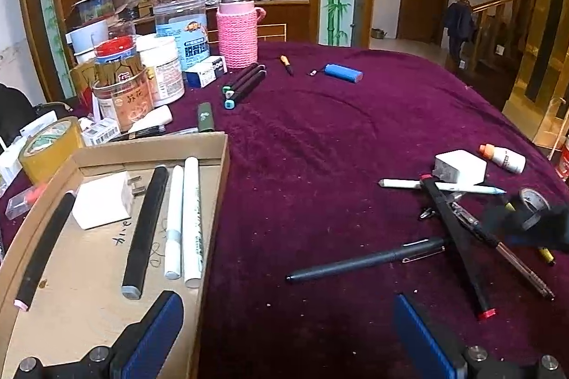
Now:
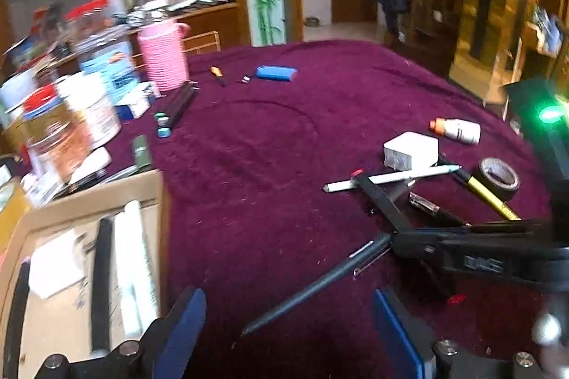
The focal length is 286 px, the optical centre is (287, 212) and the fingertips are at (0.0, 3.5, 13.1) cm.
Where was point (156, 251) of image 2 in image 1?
[213, 205]
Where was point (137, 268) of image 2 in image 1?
[187, 217]
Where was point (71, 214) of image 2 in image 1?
[126, 158]
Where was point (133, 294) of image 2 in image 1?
[180, 239]
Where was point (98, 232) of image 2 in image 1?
[152, 179]
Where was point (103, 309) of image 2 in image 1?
[143, 249]
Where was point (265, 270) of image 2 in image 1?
[312, 243]
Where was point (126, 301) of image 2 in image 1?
[171, 244]
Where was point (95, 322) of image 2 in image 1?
[132, 259]
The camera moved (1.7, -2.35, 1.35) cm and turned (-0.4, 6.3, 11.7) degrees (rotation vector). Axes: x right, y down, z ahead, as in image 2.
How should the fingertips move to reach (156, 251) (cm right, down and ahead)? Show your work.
Same point in image 1: (213, 205)
Lens distortion: too large to triangulate
Depth: about 21.1 cm
Right of the camera: about -10.6 cm
Down from the camera: about 3.1 cm
Offset = (right, down, depth) - fingertips = (-10.6, 3.1, 21.1) - (0.0, 3.5, 13.1) = (-10.6, -0.4, 8.0) cm
Between the fingers? no
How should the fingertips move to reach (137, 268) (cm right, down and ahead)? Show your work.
Same point in image 1: (187, 217)
Lens distortion: too large to triangulate
Depth: about 20.7 cm
Right of the camera: about -12.3 cm
Down from the camera: about 4.6 cm
Offset = (right, down, depth) - fingertips = (-12.3, 4.6, 20.7) - (0.0, 3.5, 13.1) = (-12.3, 1.1, 7.6) cm
Between the fingers? no
